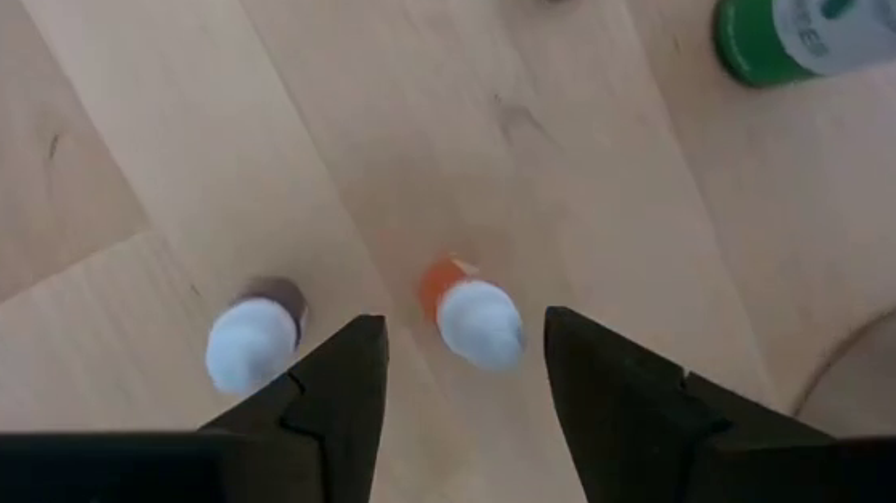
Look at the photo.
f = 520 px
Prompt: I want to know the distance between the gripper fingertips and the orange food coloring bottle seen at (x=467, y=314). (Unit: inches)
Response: 0.2 inches in a straight line.

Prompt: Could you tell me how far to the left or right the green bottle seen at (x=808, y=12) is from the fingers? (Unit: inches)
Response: Looks like 3.1 inches right.

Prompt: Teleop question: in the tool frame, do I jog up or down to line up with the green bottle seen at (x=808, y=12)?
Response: Shift up.

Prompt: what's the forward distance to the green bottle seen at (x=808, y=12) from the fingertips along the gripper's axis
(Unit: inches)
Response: Something like 1.3 inches.

